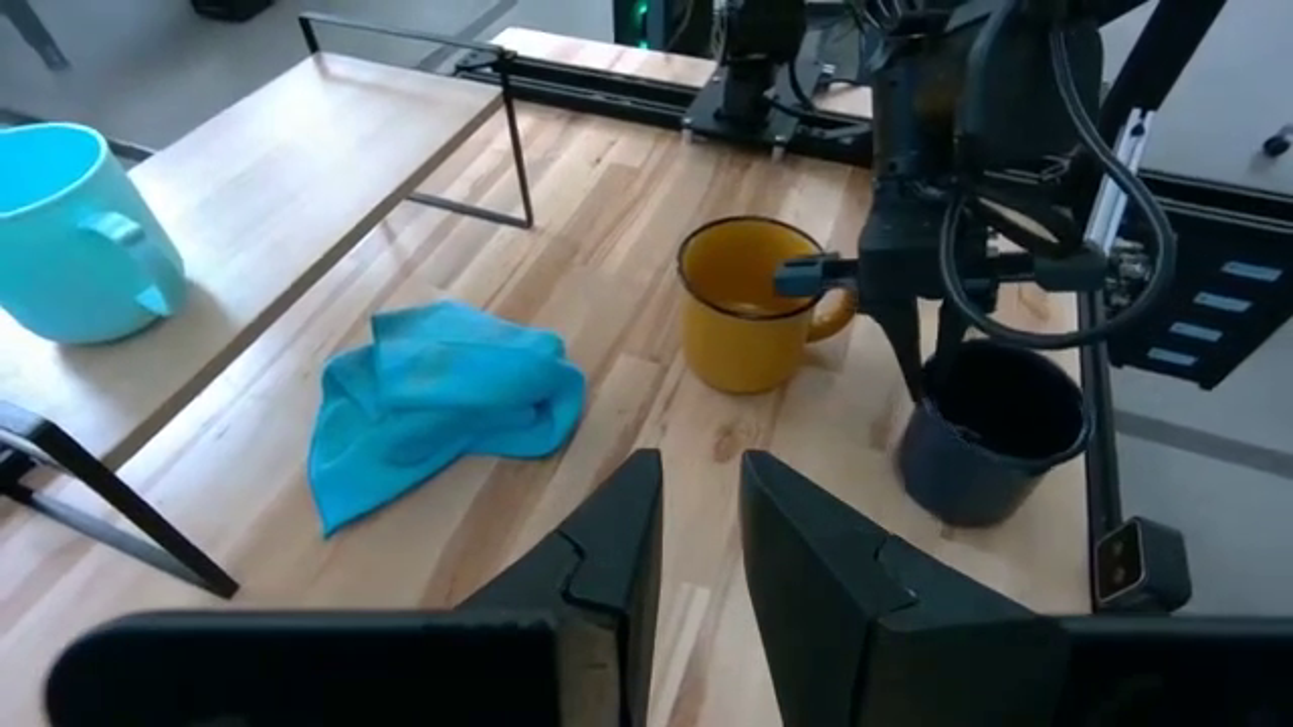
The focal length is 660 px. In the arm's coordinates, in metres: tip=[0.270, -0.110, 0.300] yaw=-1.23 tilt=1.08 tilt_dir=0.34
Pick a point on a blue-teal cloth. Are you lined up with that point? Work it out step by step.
Blue-teal cloth: pixel (459, 386)
Going straight down, the gripper lands: below the image
Gap right in the image ≈ -0.147 m
Gap up in the image ≈ 0.245 m
Image right, in the arm's axes = (cos(yaw), sin(yaw)) = (cos(-1.23), sin(-1.23)) = (0.334, -0.942)
Image up, in the arm's axes = (-sin(yaw), cos(yaw)) = (0.942, 0.334)
Move = gap right × image right + gap up × image up = -0.147 × (0.334, -0.942) + 0.245 × (0.942, 0.334) = (0.182, 0.220) m
Goal = tip + move = (0.270, -0.110) + (0.182, 0.220) = (0.452, 0.110) m
Distance to move = √(0.182² + 0.220²) = 0.286 m
Lined up (within 0.02 m)? 0.286 ≥ 0.02, so no
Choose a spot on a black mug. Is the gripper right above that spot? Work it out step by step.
Black mug: pixel (999, 425)
Going straight down, the gripper lands: below the image
Gap right in the image ≈ 0.227 m
Gap up in the image ≈ 0.209 m
Image right, in the arm's axes = (cos(yaw), sin(yaw)) = (cos(-1.23), sin(-1.23)) = (0.334, -0.942)
Image up, in the arm's axes = (-sin(yaw), cos(yaw)) = (0.942, 0.334)
Move = gap right × image right + gap up × image up = 0.227 × (0.334, -0.942) + 0.209 × (0.942, 0.334) = (0.273, -0.144) m
Goal = tip + move = (0.270, -0.110) + (0.273, -0.144) = (0.543, -0.254) m
Distance to move = √(0.273² + (-0.144)²) = 0.309 m
Lined up (within 0.02 m)? 0.309 ≥ 0.02, so no
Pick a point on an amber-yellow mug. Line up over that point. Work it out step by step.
Amber-yellow mug: pixel (752, 326)
Going straight down, the gripper lands: below the image
Gap right in the image ≈ 0.060 m
Gap up in the image ≈ 0.267 m
Image right, in the arm's axes = (cos(yaw), sin(yaw)) = (cos(-1.23), sin(-1.23)) = (0.334, -0.942)
Image up, in the arm's axes = (-sin(yaw), cos(yaw)) = (0.942, 0.334)
Move = gap right × image right + gap up × image up = 0.060 × (0.334, -0.942) + 0.267 × (0.942, 0.334) = (0.272, 0.033) m
Goal = tip + move = (0.270, -0.110) + (0.272, 0.033) = (0.542, -0.077) m
Distance to move = √(0.272² + 0.033²) = 0.274 m
Lined up before moving (within 0.02 m)? 0.274 ≥ 0.02, so no
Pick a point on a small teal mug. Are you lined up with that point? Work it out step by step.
Small teal mug: pixel (91, 265)
Going straight down, the gripper lands: below the image
Gap right in the image ≈ -0.288 m
Gap up in the image ≈ 0.193 m
Image right, in the arm's axes = (cos(yaw), sin(yaw)) = (cos(-1.23), sin(-1.23)) = (0.334, -0.942)
Image up, in the arm's axes = (-sin(yaw), cos(yaw)) = (0.942, 0.334)
Move = gap right × image right + gap up × image up = -0.288 × (0.334, -0.942) + 0.193 × (0.942, 0.334) = (0.086, 0.336) m
Goal = tip + move = (0.270, -0.110) + (0.086, 0.336) = (0.356, 0.226) m
Distance to move = √(0.086² + 0.336²) = 0.347 m
Lined up (within 0.02 m)? 0.347 ≥ 0.02, so no
